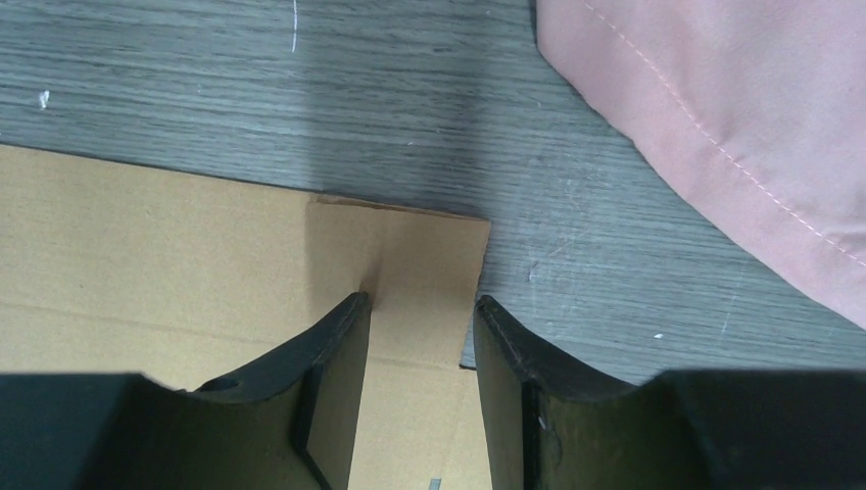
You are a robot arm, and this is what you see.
**Question:** Verify: TCP axis passes within 46 millimetres of the cardboard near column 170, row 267. Yes or no?
**Answer:** no

**Question:** Along the approach vector, what's the offset from the TCP to the cardboard?
**Answer:** ~11 millimetres

